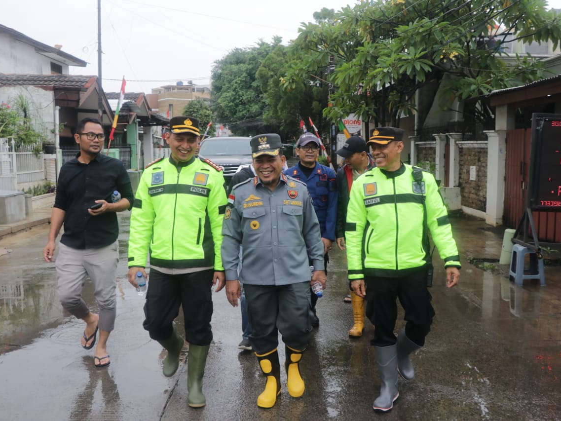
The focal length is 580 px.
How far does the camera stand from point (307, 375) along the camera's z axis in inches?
176

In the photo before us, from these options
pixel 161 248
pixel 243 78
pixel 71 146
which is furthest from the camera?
pixel 243 78

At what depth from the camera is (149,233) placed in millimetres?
4062

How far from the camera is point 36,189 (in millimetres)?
16367

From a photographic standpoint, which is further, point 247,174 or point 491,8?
point 491,8

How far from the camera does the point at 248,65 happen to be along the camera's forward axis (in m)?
47.7

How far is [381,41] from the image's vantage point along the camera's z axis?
14969 mm

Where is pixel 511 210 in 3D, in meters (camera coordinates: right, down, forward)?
(4.68, -0.01, 11.76)

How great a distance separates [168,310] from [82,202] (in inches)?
50.7

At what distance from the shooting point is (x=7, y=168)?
46.9 ft

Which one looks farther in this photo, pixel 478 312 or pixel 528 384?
pixel 478 312

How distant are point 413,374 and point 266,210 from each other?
1.67 metres

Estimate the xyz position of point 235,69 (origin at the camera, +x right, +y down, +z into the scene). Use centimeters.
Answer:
(-371, -1161, 4821)

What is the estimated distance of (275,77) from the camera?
109 feet

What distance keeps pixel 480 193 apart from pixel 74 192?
35.6ft

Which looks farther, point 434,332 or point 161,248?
point 434,332

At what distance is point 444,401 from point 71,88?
18254 millimetres

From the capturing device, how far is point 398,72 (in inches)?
505

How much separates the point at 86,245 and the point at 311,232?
5.99ft

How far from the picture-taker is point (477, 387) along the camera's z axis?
419 centimetres

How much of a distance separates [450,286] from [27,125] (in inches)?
639

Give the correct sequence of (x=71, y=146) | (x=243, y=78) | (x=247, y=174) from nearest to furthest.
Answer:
(x=247, y=174) < (x=71, y=146) < (x=243, y=78)

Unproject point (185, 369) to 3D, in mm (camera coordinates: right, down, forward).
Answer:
(-749, 1261, 4623)
